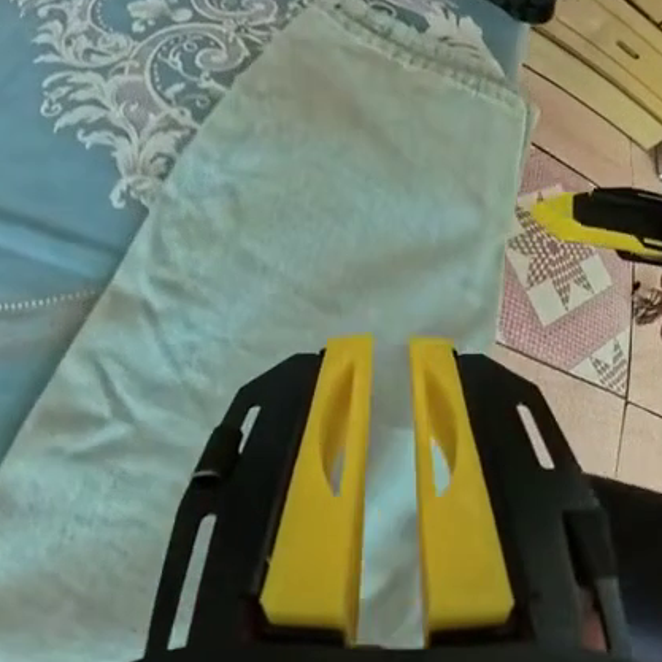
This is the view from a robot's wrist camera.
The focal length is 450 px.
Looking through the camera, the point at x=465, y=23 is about 34.2cm away.
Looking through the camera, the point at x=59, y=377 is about 20.1cm away.
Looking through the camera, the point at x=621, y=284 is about 95.6cm away.
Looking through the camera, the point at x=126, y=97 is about 25.8cm away.
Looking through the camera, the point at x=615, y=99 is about 103.4cm away.
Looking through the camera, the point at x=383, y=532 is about 20.8cm away.
